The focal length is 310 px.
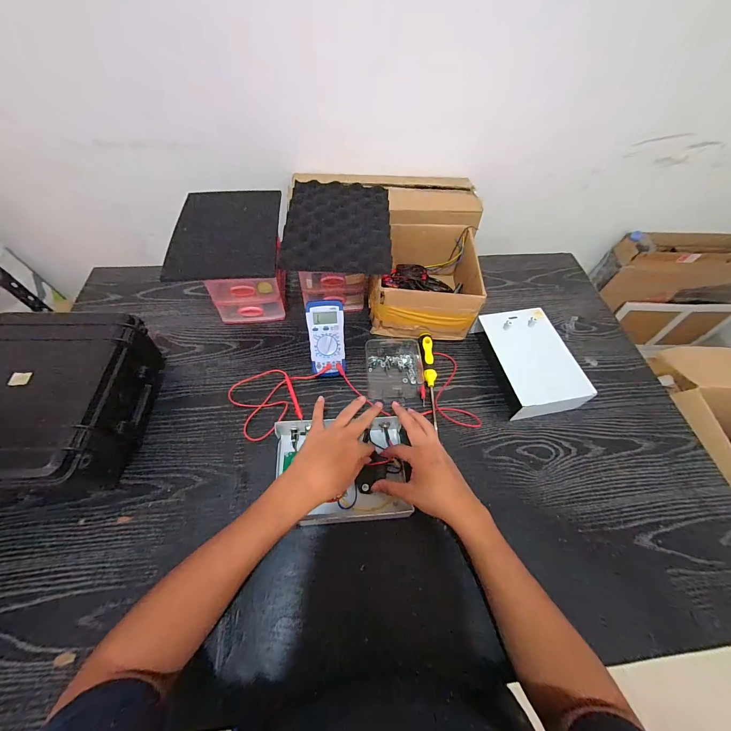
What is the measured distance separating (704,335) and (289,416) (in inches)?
87.44

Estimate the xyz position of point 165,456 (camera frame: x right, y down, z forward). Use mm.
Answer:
(-328, 149, 502)

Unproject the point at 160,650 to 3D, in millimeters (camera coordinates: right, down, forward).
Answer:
(-203, 282, 303)

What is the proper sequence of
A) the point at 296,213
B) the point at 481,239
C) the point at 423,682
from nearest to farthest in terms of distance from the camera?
the point at 423,682, the point at 296,213, the point at 481,239

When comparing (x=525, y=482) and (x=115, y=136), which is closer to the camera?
(x=525, y=482)

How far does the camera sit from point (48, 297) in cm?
131.6

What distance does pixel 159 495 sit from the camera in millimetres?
478

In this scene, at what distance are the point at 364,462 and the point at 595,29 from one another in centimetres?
223.5

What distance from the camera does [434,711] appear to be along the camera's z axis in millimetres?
345

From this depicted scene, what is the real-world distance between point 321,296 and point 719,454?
824 mm

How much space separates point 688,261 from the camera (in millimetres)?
1263

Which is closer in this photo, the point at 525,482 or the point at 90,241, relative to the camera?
the point at 525,482

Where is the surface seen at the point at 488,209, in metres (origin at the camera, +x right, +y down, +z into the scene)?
(0.882, -1.121, 2.208)

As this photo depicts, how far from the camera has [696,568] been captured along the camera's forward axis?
462mm

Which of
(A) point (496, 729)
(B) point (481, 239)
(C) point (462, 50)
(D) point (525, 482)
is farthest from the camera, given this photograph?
(B) point (481, 239)

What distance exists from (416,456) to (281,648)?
29.3cm

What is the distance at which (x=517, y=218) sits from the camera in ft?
6.987

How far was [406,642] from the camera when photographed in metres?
0.394

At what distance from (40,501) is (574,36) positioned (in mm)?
2574

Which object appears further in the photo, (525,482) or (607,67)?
(607,67)

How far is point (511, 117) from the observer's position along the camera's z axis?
1817 millimetres

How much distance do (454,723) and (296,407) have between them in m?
0.444

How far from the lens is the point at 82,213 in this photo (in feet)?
3.939
